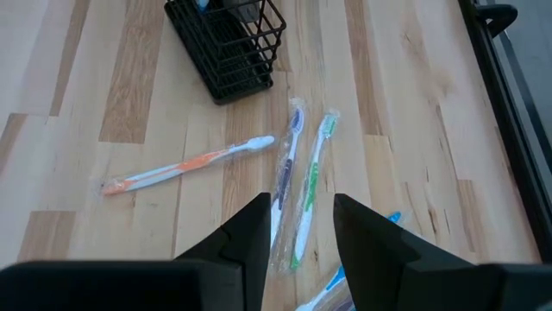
* **the spot at pixel (413,77) camera distance:** 16.5 inches
* **lens-to-spot at pixel (88,130) distance:** 11.7 inches
* **depth reading for the spot at pixel (210,17):** 14.5 inches
* **camera range to the spot at pixel (368,175):** 13.6 inches
* **farther from lens, the spot at pixel (78,166) or the spot at pixel (472,257):** the spot at pixel (472,257)
* **estimated 3D distance, the spot at pixel (78,166) to the spot at pixel (472,257):** 18.0 inches
